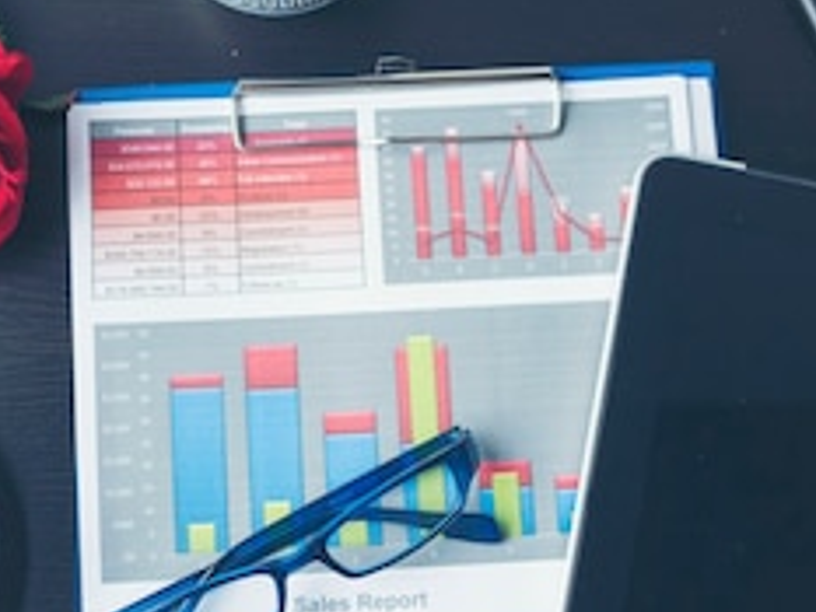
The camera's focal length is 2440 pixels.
the spot at pixel <800, 533> distance from viewpoint: 77.8 centimetres
estimated depth of the metal clipboard clip: 84.0 centimetres
depth to the eyeglasses: 80.2 centimetres
the spot at pixel <201, 526> → the metal clipboard clip located at <400, 75> length: 16.9 centimetres
the spot at pixel <590, 68> depth: 84.9 centimetres
the eyeglasses located at <285, 550> distance from the spot at pixel <800, 533>: 16.7 centimetres
